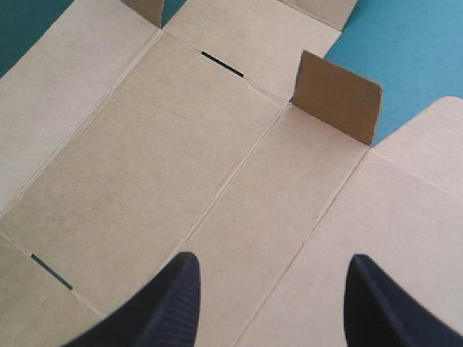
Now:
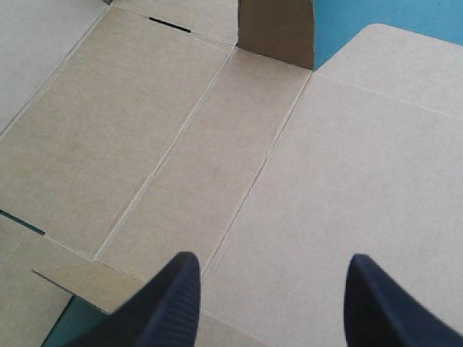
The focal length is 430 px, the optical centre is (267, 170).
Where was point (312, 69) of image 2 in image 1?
[369, 145]
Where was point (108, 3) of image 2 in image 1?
[160, 27]
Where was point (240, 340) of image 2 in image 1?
out of view
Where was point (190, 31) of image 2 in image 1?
[243, 76]
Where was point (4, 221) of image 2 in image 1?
[36, 268]
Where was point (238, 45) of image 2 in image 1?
[291, 101]
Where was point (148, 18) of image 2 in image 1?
[201, 53]
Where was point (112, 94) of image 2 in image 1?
[154, 140]
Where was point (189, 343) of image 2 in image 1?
on the gripper
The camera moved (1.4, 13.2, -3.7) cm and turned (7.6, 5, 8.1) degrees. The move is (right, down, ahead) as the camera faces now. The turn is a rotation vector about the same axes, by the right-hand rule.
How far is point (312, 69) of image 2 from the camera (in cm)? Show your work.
Match in image 1: (369, 145)
Lens distortion: small
Without the rotation = (369, 145) rotated by (-7.6, -5, -8.1) degrees = (330, 191)
Shift in y = 191 - 69 = 122 px
Pixels from centre = 191 - 170 = 21 px
Depth = (focal length * move down - pixels from centre * move ahead) / shift = (430 * 13.2 - 21 * (-3.7)) / 122 = (5676 - (-77.7)) / 122 = 5753.7 / 122 = 47.2 cm
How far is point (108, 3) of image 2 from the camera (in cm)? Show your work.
Match in image 1: (160, 27)
Lens distortion: small
Without the rotation = (160, 27) rotated by (-7.6, -5, -8.1) degrees = (108, 104)
Shift in y = 104 - 3 = 101 px
Pixels from centre = 104 - 170 = -66 px
Depth = (focal length * move down - pixels from centre * move ahead) / shift = (430 * 13.2 - (-66) * (-3.7)) / 101 = (5676 - 244.2) / 101 = 5431.8 / 101 = 53.8 cm
